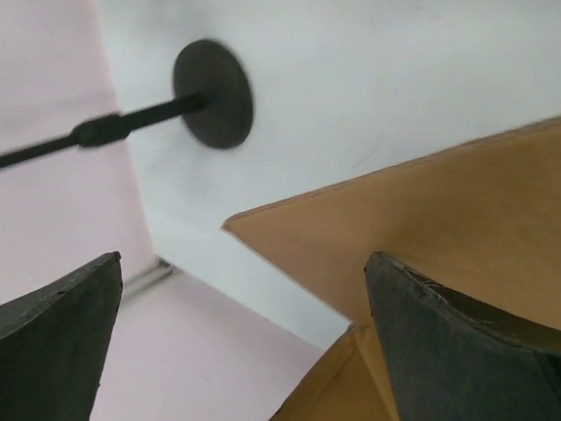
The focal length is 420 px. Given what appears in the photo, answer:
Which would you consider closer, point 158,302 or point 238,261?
point 238,261

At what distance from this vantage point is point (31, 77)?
499 mm

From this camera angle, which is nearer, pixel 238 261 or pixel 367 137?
pixel 367 137

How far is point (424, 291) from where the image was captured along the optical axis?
0.342ft

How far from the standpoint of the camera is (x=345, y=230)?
0.16 meters

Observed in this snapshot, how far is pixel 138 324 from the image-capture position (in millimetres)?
625

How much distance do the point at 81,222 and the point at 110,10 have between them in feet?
0.96

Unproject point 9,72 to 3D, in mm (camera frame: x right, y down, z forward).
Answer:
(-329, -167, 480)

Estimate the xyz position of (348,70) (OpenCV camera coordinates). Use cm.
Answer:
(5.0, -10.4, 31.5)

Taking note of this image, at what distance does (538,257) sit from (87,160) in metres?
0.58

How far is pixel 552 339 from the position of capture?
75mm

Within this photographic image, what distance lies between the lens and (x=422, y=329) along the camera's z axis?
0.340ft

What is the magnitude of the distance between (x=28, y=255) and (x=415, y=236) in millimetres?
565

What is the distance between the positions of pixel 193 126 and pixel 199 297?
1.084 feet

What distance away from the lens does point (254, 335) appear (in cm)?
58.3

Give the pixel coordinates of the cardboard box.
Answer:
[514, 217]

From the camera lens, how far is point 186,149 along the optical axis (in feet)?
1.64
